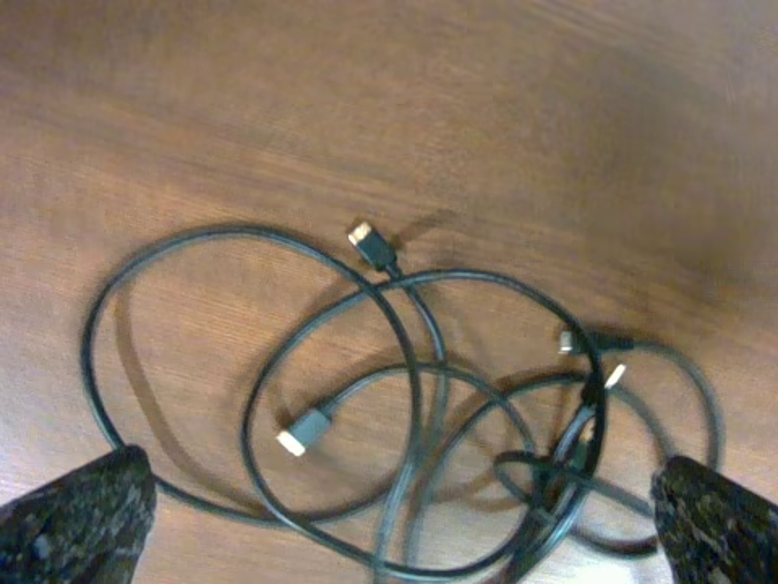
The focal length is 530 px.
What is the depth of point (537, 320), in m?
0.315
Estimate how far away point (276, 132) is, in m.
0.292
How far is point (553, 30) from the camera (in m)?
0.332
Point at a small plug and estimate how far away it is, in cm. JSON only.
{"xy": [308, 429], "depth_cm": 28.0}
